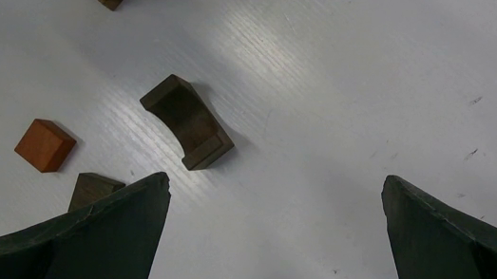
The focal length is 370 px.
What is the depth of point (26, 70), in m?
0.289
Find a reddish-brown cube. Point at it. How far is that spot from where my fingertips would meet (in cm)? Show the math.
Where the fingertips would meet: at (274, 183), depth ≈ 14.9 cm
Reddish-brown cube: at (45, 145), depth ≈ 27.0 cm
Ahead = object depth - fingertip depth = 27.0 - 14.9 = 12.1 cm
Right of the fingertips ≈ -17.2 cm
Down from the fingertips ≈ -1.2 cm
Straight-line distance = √(ahead² + right² + down²) = √(12.1² + (-17.2)² + (-1.2)²) = 21.1 cm
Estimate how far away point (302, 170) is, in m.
0.262
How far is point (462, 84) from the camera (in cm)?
25.3
